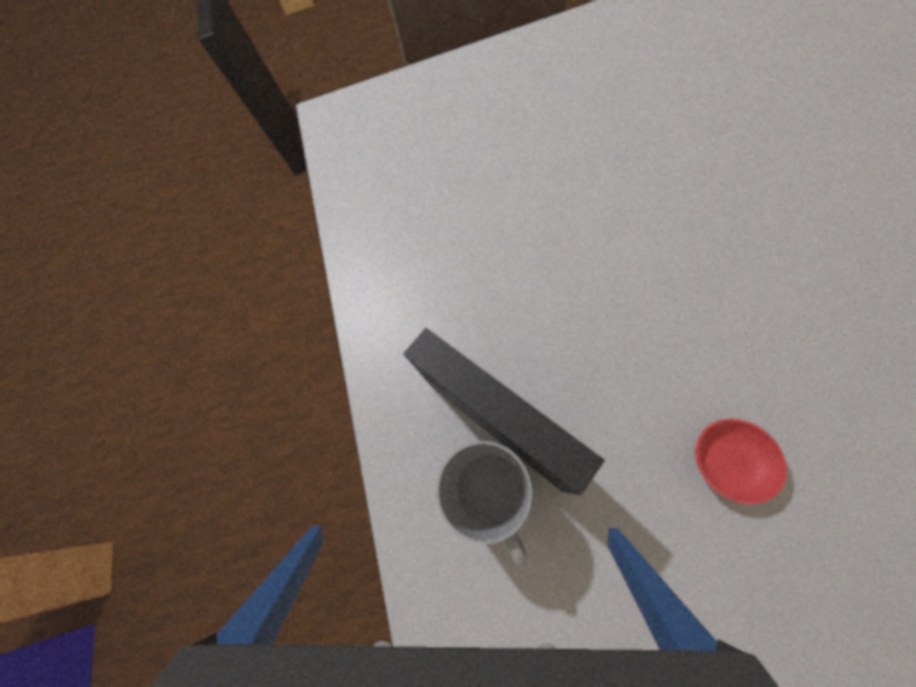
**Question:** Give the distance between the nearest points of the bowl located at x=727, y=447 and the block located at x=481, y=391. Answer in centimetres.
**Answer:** 11

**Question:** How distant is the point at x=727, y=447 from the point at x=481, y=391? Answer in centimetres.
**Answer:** 28

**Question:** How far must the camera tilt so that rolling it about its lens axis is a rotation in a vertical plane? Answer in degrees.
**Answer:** 68

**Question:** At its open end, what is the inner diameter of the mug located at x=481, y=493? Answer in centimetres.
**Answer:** 8

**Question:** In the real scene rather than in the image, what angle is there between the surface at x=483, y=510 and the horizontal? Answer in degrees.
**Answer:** 0

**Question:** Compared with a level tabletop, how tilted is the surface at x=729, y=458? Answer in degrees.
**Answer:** 0

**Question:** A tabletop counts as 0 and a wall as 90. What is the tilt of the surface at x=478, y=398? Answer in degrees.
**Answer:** 0

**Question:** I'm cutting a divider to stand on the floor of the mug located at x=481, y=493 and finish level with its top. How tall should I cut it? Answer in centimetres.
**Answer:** 10

